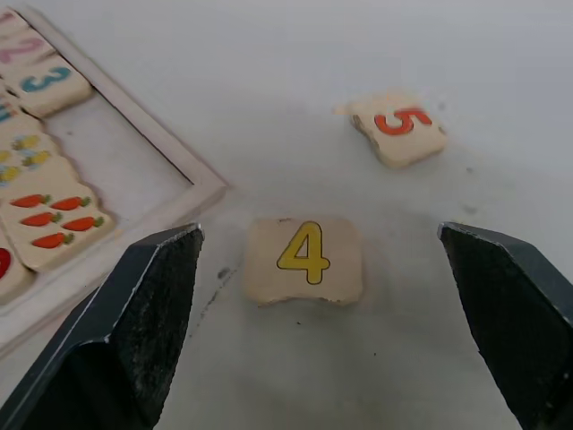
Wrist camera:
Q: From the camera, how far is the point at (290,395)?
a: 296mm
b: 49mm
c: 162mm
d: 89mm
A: d
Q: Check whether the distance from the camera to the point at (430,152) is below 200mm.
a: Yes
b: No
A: a
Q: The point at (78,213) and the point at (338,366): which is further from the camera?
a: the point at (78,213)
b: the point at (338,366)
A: a
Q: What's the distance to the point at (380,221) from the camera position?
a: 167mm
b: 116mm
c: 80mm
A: b
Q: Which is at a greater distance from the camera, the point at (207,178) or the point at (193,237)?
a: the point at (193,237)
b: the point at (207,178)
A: b
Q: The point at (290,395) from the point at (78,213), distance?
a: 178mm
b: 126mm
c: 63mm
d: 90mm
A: d
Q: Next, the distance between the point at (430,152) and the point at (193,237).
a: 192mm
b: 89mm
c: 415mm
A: b
